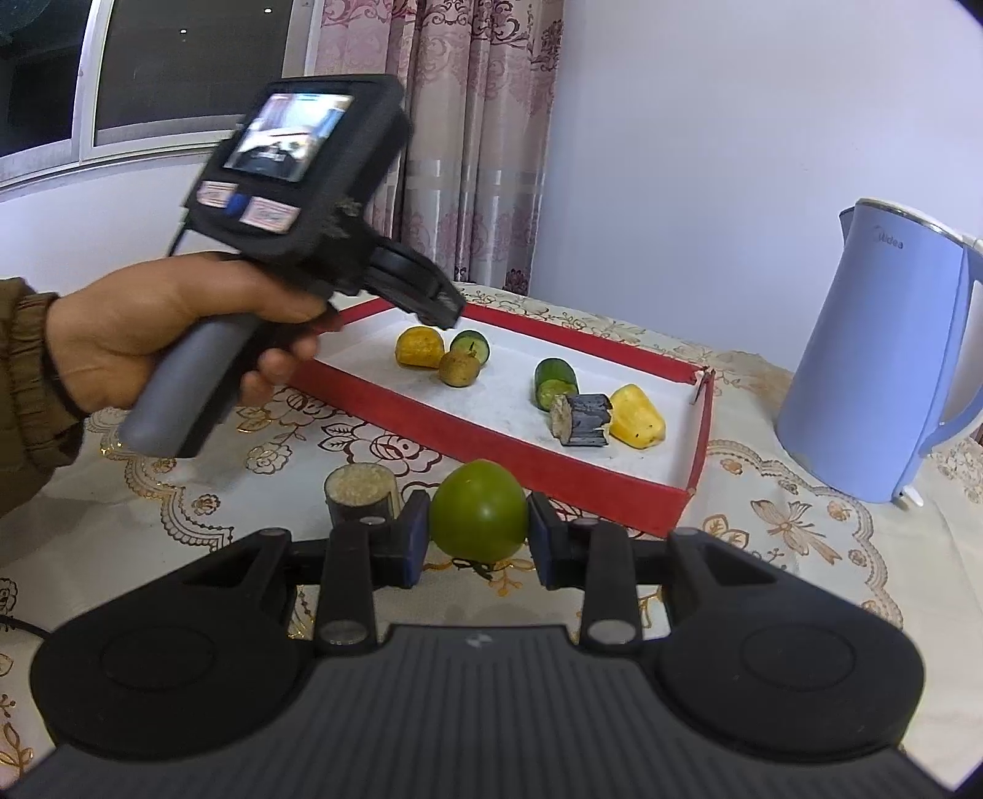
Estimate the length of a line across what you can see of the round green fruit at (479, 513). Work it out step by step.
Actual size ≈ 3.1 cm
Edge pixels: (469, 562), (490, 461)
Size in the image = √((490 − 469)² + (562 − 461)²) = 103 px
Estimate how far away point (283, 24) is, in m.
0.772
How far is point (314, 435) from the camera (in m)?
0.286
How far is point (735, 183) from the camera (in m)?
0.829
